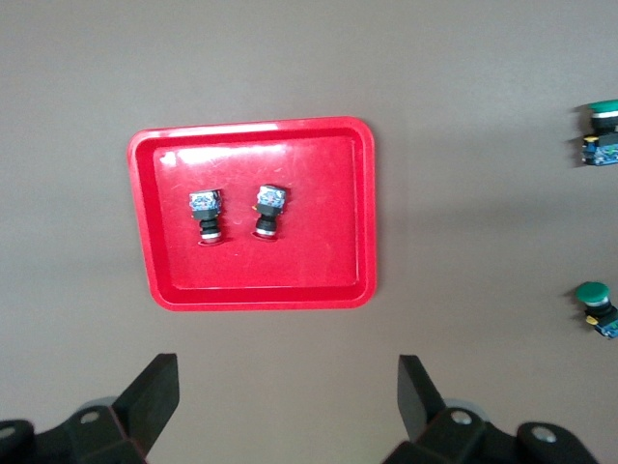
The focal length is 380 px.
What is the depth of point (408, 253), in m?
0.55
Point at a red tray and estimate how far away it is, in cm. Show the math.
Pixel: (319, 265)
Edge pixels: (138, 220), (374, 211)
Size in pixels = √((374 - 138)² + (220 - 211)²) = 236 px
Physical size ≈ 33.1 cm
Distance from the camera = focal length · physical size / size in pixels = 380 · 33.1 / 236 = 53.3 cm
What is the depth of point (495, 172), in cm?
50.9
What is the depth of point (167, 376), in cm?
14.1
